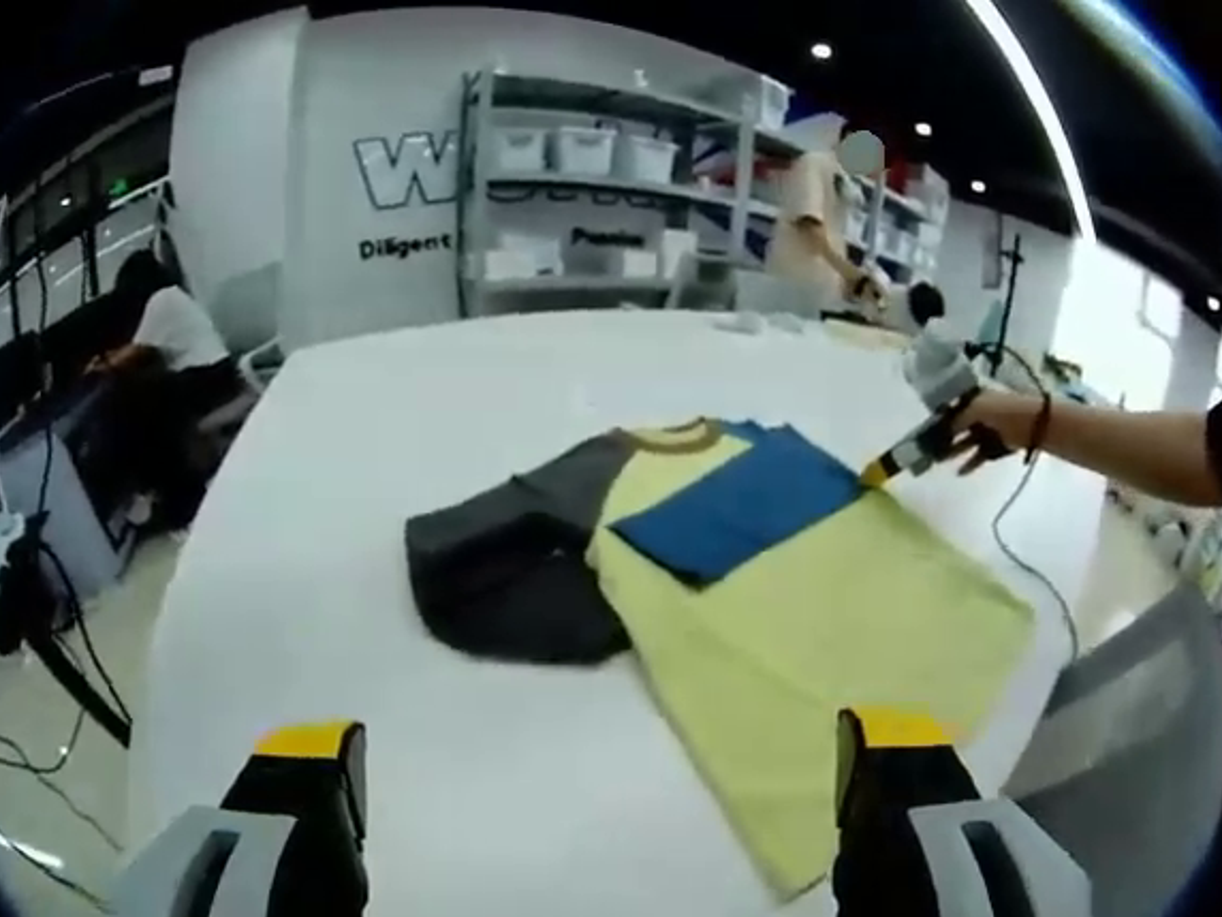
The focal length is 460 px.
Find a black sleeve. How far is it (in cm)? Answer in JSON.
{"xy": [505, 586], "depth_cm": 29.2}
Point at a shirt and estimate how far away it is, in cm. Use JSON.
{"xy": [808, 182], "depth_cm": 121.0}
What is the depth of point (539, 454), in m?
0.454
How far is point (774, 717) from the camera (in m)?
0.224
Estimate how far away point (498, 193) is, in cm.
211.5
